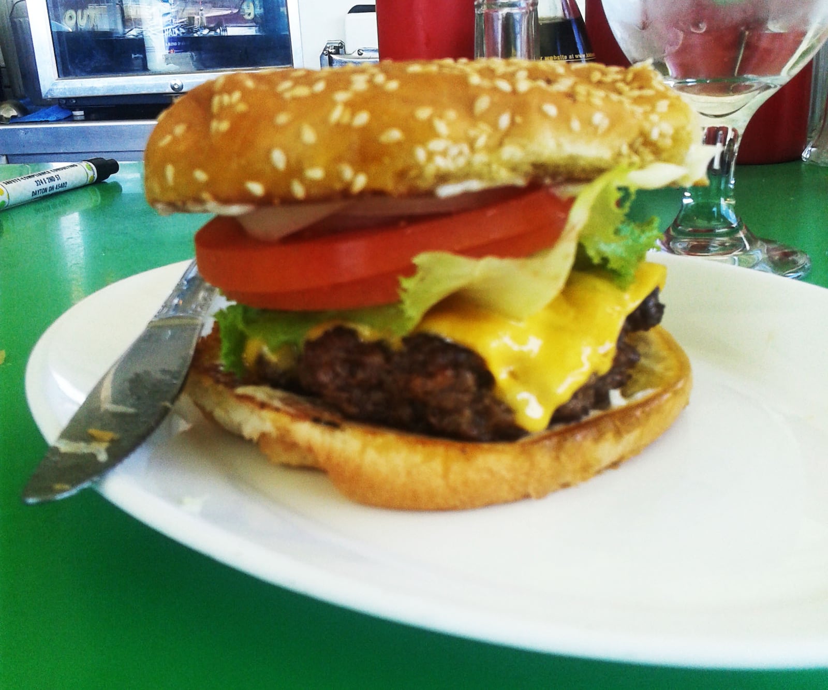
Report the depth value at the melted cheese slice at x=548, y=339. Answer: 27.0 centimeters.
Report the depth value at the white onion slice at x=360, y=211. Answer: 26.7 centimeters.
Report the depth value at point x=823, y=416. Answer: 29.7 centimeters.
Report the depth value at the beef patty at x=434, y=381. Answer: 26.4 centimeters.
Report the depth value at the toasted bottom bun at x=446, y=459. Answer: 26.0 centimeters.
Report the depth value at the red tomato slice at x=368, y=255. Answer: 25.9 centimeters.
